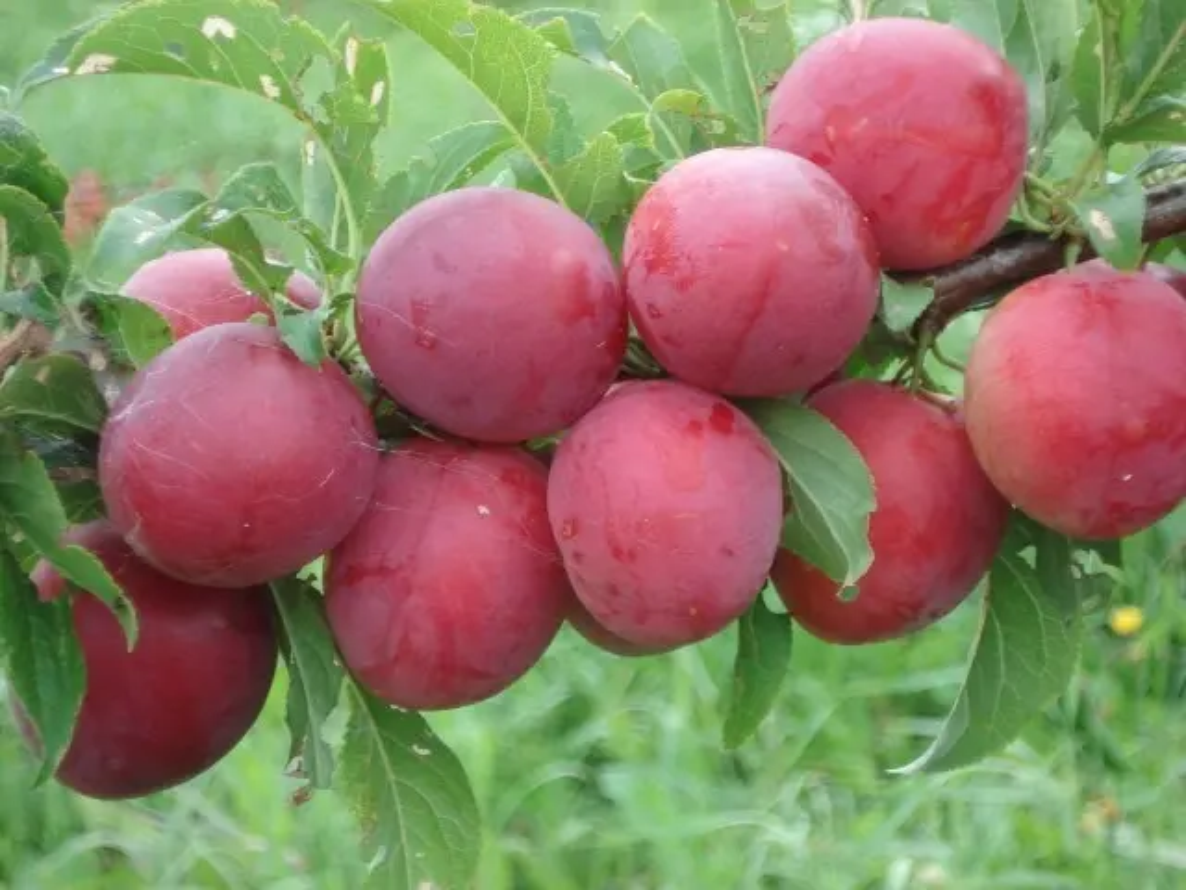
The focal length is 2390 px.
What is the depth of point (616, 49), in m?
0.45
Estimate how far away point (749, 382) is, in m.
0.39
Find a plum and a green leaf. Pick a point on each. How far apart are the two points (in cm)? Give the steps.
Plum: at (236, 457), depth ≈ 37.5 cm
Green leaf: at (1014, 653), depth ≈ 43.5 cm
Offset in the image plane ≈ 13.8 cm
Depth offset = 43.5 - 37.5 = 6.0 cm
Distance = √(offset in the image plane² + depth offset²) = √(13.8² + 6.0²) = 15.0 cm
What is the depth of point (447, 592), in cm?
39.1
